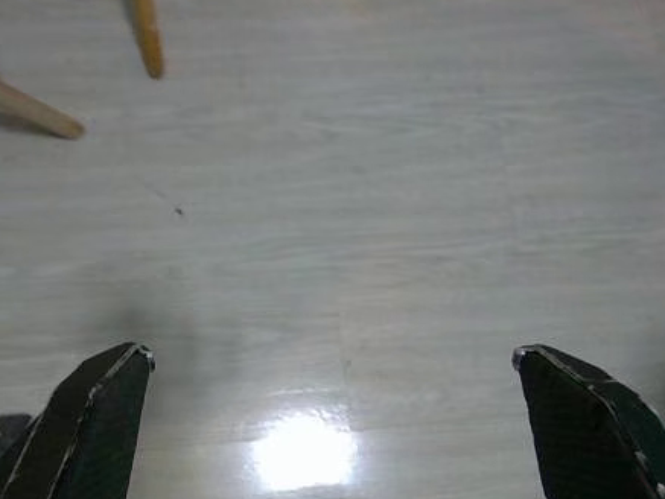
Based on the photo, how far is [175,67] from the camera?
79.1 centimetres

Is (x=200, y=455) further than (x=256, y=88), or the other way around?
(x=256, y=88)

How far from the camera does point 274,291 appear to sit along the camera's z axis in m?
0.71

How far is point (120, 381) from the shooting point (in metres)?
0.09

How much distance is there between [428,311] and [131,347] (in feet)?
2.14

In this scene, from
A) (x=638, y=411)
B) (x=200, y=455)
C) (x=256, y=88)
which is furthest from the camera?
(x=256, y=88)

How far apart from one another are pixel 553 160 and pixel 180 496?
2.025ft

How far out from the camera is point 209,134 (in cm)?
76.3

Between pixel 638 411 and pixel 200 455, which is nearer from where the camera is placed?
pixel 638 411

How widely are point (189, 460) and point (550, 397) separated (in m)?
0.63

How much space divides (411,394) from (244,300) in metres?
0.22

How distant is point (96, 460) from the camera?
0.08m

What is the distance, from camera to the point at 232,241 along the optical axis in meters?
0.72

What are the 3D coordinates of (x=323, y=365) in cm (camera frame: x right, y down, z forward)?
(-1.1, 13.4, 70.6)

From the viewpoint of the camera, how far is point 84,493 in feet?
0.24

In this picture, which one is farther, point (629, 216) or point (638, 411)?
point (629, 216)

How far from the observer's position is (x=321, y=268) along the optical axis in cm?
72.5

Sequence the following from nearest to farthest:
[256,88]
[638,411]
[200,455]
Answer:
[638,411]
[200,455]
[256,88]

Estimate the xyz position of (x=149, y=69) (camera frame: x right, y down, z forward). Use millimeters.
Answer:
(-230, -226, 781)

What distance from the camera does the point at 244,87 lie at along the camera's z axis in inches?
31.34

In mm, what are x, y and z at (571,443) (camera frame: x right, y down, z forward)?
(35, 29, 91)

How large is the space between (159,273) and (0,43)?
15.00 inches

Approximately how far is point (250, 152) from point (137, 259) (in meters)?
0.19
